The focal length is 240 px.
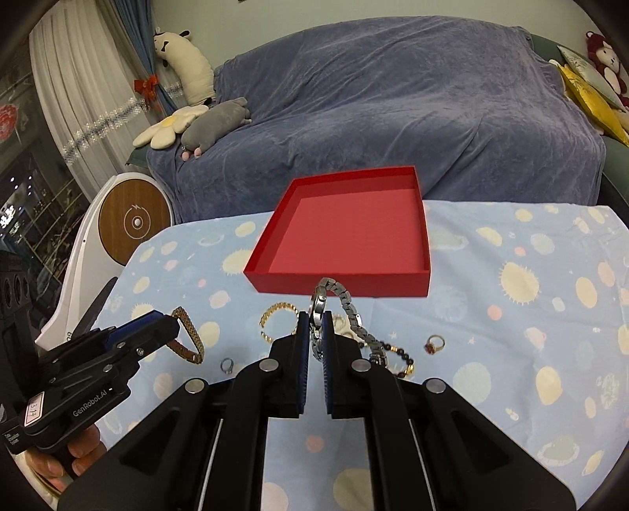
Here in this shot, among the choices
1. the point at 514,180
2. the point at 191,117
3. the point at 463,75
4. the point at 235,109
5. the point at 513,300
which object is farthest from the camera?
the point at 235,109

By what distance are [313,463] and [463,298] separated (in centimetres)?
25.1

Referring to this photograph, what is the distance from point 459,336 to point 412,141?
68.5 centimetres

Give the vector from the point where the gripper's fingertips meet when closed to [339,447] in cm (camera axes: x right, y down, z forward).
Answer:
(2.3, 15.3, 5.3)

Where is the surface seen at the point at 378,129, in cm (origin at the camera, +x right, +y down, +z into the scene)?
(21.7, -42.8, 73.0)

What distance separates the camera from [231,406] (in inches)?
2.13

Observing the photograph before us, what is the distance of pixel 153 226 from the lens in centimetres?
106.5

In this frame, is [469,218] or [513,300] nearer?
[513,300]

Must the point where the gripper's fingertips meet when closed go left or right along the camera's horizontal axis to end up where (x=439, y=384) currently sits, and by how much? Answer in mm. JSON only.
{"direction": "right", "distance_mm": 37}

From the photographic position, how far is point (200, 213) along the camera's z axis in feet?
3.857

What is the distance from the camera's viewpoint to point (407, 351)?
0.235 metres

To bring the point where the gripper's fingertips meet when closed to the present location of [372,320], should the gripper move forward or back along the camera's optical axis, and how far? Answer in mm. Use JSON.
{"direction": "forward", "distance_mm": 146}

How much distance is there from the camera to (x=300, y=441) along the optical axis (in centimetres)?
19.5

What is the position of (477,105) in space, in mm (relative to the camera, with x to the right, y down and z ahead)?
(643, -591, 661)

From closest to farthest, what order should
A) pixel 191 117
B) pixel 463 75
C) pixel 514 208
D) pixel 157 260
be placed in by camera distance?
1. pixel 514 208
2. pixel 157 260
3. pixel 463 75
4. pixel 191 117

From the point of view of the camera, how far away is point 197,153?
104.9 cm

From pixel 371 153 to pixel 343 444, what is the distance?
0.812 m

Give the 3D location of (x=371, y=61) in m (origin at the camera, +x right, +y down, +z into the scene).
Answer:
(0.273, -0.931, 0.865)

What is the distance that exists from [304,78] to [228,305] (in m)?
1.206

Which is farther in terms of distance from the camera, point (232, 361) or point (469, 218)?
point (469, 218)

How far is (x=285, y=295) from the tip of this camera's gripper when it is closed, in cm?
21.4

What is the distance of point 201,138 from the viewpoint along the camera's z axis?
1.040 meters

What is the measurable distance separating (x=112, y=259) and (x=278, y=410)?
124.0 cm

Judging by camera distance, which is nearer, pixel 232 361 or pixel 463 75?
pixel 232 361

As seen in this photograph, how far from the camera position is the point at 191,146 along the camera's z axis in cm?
106.1

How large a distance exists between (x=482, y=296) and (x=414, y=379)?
0.134m

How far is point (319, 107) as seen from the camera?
1.015 m
